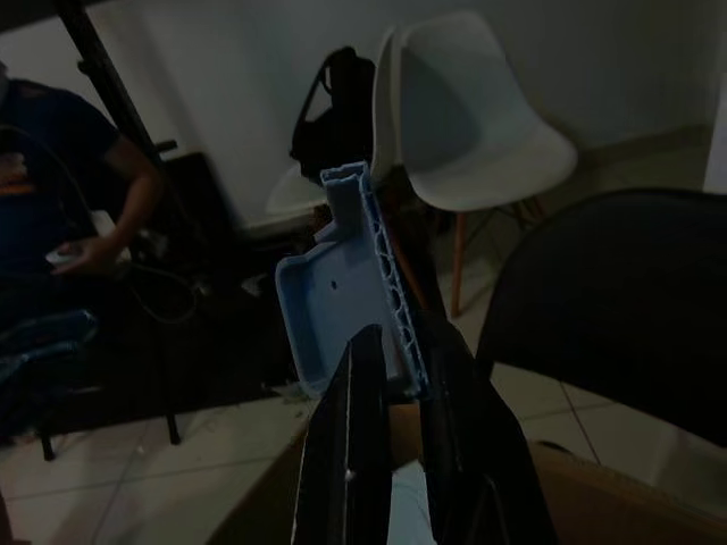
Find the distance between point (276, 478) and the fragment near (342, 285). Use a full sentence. Point (276, 478) and the fragment near (342, 285) sit about 31.8 cm from each other.
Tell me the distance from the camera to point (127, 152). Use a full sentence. By my estimate, point (127, 152) is 115.1 cm from the camera.
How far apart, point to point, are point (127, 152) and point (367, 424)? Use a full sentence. Between point (127, 152) and point (367, 424), the distance is 125.9 cm.
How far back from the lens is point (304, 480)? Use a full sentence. Looking through the camera, point (304, 480) is about 7.0 cm away.
